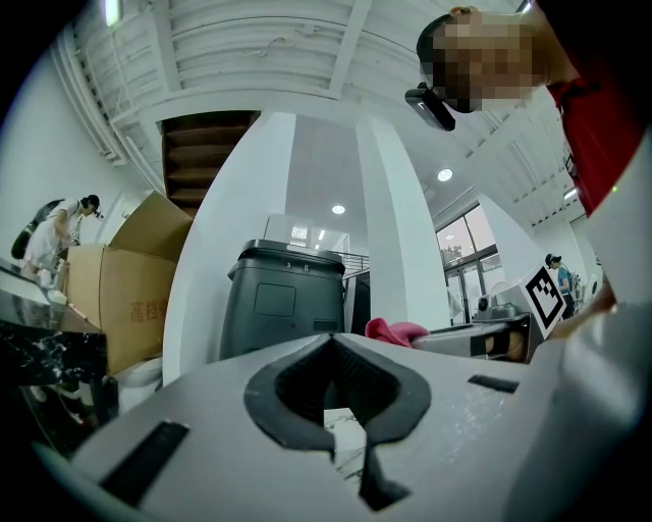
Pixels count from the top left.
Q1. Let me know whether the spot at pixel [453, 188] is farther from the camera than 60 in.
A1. yes

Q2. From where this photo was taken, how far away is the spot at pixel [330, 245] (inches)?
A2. around 175.5 in

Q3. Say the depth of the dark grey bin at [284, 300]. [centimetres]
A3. around 60.0 cm

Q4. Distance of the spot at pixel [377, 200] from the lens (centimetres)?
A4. around 70.9 cm

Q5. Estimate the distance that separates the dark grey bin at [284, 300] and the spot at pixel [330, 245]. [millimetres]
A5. around 3913 mm

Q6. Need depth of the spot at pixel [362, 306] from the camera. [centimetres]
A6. around 93.4 cm

